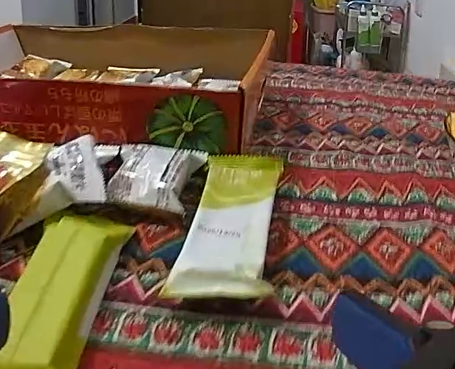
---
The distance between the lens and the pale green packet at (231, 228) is 28.1 centimeters.
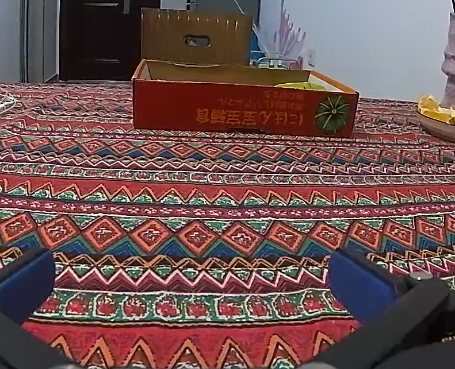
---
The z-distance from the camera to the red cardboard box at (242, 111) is 59.1 centimeters.
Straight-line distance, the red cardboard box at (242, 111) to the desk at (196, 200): 23.6 centimeters.
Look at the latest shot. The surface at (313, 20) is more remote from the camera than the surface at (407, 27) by 83.2 centimeters.
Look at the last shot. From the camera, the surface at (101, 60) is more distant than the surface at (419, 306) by 463.2 centimeters.
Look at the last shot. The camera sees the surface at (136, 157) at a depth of 47.8 centimeters.
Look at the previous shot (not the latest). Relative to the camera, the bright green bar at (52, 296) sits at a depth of 22.4 centimeters.
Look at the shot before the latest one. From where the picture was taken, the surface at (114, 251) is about 27.5 centimeters away.
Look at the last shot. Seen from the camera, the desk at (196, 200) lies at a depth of 39.2 centimeters.
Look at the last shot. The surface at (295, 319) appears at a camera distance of 24.7 centimeters.
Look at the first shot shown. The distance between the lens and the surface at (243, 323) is 24.3 centimeters.
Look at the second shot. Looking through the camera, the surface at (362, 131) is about 67.7 centimeters away.
